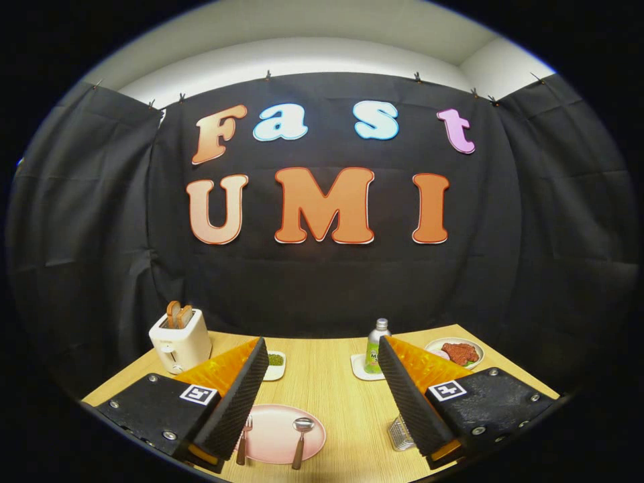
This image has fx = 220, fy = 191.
Question: Determine whether the white toaster @ (181, 342) is positioned farther from the camera than the white coaster @ (360, 369).
Answer: No

Question: Estimate the camera's range to the bowl @ (455, 352). Answer in a sentence.
Answer: The scene depth at the bowl @ (455, 352) is 18.4 inches.

Question: Let me know the depth of the spot at pixel (304, 200). Answer in a sentence.
Answer: The spot at pixel (304, 200) has a depth from the camera of 29.0 inches.

Question: Distance between the bowl @ (455, 352) and the wooden worktop @ (329, 388) please
Answer in a sentence.
Answer: The segment joining the bowl @ (455, 352) and the wooden worktop @ (329, 388) has a length of 14.8 inches.

Question: Give the depth of the wooden worktop @ (329, 388) relative to the camera. Answer in a sentence.
Answer: The camera is separated from the wooden worktop @ (329, 388) by 16.3 inches.

Question: Okay, the small white dish @ (274, 365) versus the spot at pixel (258, 143): which one's closer to the camera? Answer in a sentence.
Answer: The small white dish @ (274, 365) and the spot at pixel (258, 143) differ in depth, and the closer of them is the small white dish @ (274, 365).

Question: In this picture, how far from the camera is the spot at pixel (143, 255)? Answer in a sentence.
Answer: The camera is separated from the spot at pixel (143, 255) by 29.2 inches.

